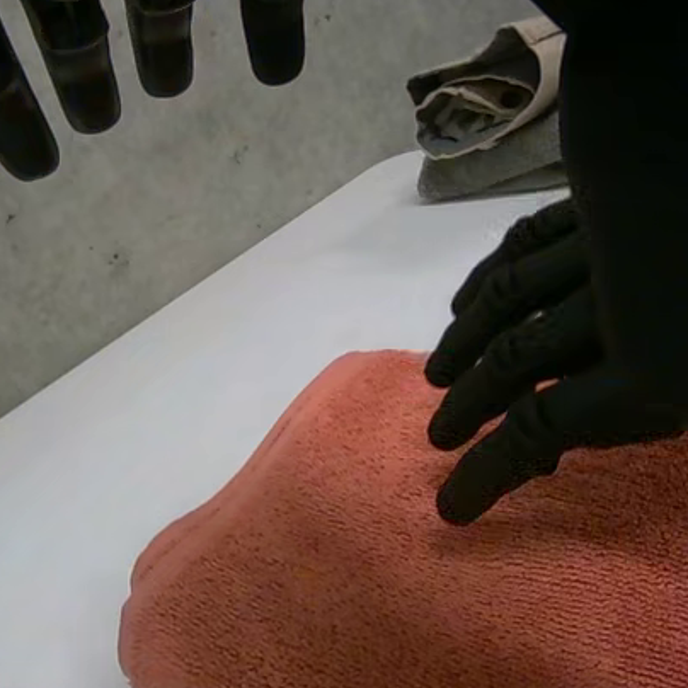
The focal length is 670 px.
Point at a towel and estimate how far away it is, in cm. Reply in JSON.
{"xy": [474, 101], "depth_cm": 59.5}
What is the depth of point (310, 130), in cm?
89.5
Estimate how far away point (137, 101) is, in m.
0.741
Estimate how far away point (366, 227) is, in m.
0.697
